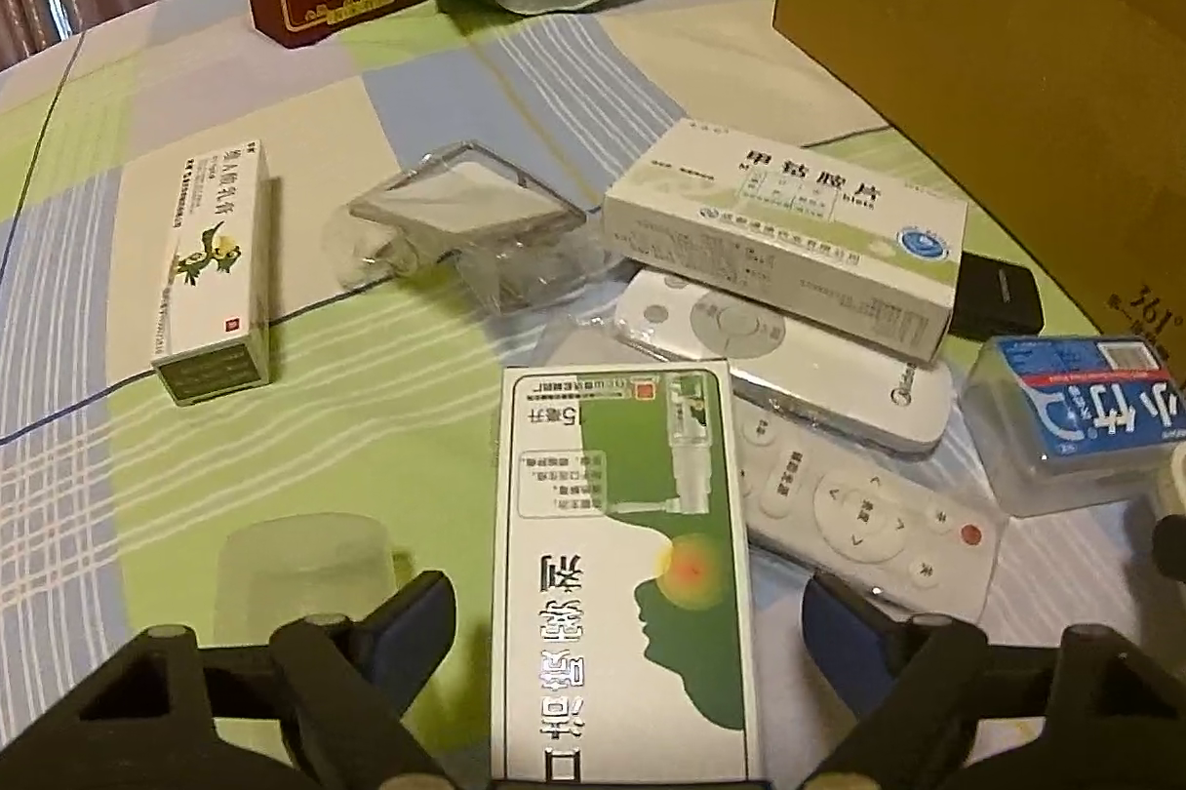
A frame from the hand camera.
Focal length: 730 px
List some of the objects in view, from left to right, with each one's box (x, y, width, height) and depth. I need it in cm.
clear plastic packaging: [210, 513, 187, 250]; 17.9 cm
clear plastic packaging: [325, 140, 291, 174]; 22.4 cm
clear plastic packaging: [530, 315, 133, 52]; 21.6 cm
white medicine box: [602, 120, 365, 242]; 21.1 cm
white remote control: [614, 269, 340, 185]; 21.3 cm
white remote control: [734, 399, 265, 223]; 18.9 cm
black plastic object: [949, 253, 96, 88]; 24.0 cm

